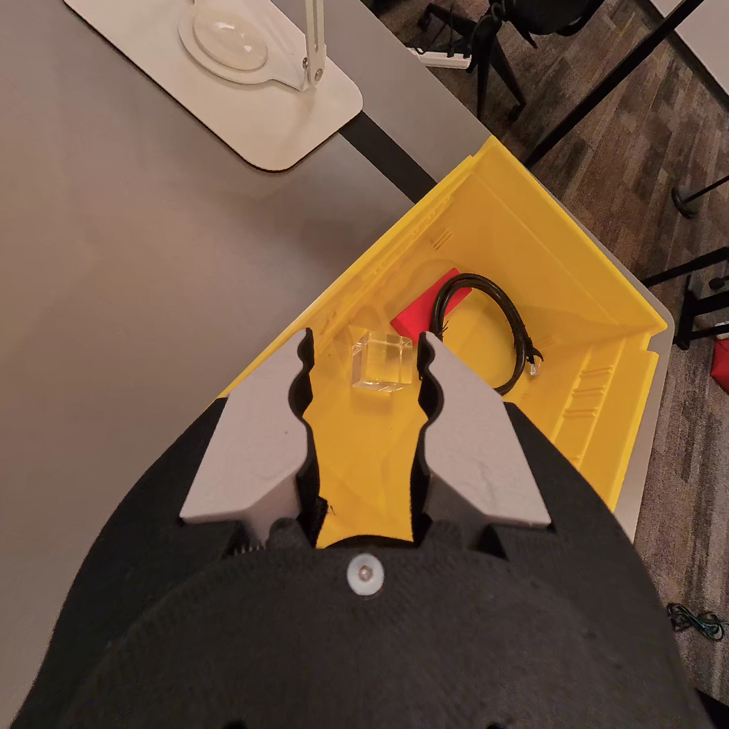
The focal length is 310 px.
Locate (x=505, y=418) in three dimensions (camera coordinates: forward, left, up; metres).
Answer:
(0.086, -0.040, -0.015)

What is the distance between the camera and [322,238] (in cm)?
28.0

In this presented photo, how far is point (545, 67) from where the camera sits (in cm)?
188.0

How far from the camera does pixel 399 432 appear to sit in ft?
0.85

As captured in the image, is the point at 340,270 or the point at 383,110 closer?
the point at 340,270

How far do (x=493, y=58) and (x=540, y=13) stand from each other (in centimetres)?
41.0

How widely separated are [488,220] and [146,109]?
0.983ft

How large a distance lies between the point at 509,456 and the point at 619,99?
329.0 cm

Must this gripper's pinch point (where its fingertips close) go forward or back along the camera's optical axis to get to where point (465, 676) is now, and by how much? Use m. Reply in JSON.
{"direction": "back", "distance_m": 0.113}

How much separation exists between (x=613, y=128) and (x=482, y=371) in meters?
2.76

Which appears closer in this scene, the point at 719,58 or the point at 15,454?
the point at 15,454

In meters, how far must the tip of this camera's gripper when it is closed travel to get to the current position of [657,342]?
0.49

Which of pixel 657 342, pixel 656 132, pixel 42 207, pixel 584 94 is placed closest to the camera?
pixel 42 207

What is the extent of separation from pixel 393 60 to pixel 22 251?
0.42 m

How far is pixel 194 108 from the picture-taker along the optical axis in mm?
260

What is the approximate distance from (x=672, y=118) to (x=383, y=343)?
3.70 m

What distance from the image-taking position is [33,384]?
187mm

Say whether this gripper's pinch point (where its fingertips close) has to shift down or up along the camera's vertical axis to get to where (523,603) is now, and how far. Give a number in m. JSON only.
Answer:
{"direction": "down", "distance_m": 0.051}

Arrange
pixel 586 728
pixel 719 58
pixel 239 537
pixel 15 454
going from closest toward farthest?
pixel 586 728
pixel 239 537
pixel 15 454
pixel 719 58

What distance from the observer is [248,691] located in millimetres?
38

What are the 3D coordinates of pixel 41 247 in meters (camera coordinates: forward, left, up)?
(0.204, 0.215, 0.078)

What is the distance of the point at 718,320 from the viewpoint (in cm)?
190.3

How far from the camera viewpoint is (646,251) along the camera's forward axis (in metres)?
1.81

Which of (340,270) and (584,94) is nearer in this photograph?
(340,270)

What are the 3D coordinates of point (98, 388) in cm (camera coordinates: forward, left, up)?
(19.8, 17.2, -1.5)

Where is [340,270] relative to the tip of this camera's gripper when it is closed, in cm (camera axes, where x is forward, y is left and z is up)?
(12.6, 2.2, 7.1)

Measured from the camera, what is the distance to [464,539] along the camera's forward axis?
66 millimetres
